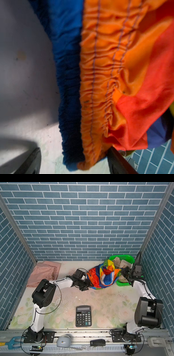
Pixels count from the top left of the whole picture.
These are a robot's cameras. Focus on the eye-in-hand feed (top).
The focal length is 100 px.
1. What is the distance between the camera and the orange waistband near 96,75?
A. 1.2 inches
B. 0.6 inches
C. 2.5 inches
C
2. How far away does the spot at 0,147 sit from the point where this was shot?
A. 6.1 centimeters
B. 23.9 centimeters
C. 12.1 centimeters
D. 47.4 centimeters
A
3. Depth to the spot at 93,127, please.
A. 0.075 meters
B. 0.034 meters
A
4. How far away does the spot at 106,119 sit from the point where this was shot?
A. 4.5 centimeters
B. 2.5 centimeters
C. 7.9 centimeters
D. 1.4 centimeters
C
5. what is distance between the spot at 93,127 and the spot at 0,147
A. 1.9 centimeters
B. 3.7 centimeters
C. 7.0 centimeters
C
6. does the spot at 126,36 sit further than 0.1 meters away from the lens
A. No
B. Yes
A
